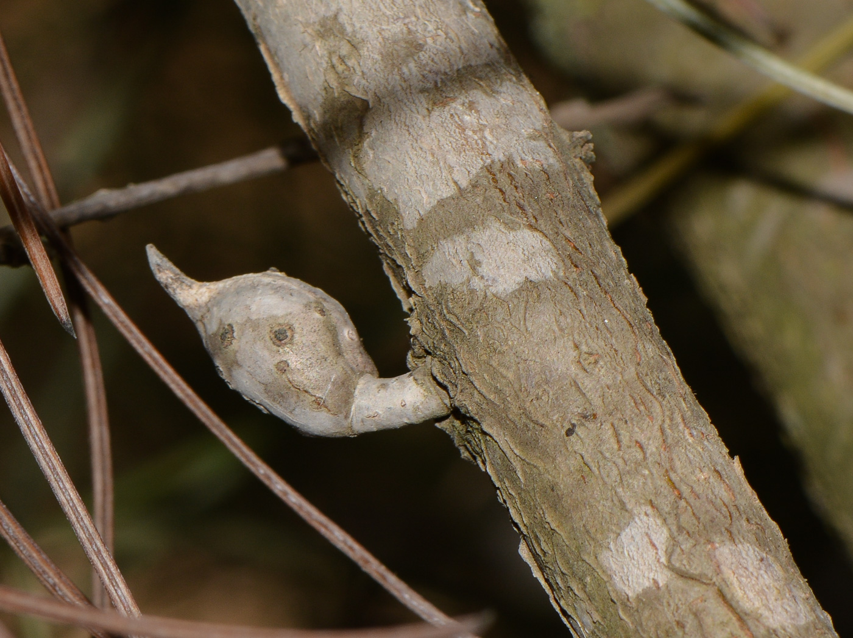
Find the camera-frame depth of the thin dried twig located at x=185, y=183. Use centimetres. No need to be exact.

Around 7 centimeters.

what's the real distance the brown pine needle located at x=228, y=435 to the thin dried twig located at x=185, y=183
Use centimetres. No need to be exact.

Approximately 2 centimeters.

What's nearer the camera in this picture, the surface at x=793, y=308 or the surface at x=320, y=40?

Closer: the surface at x=320, y=40

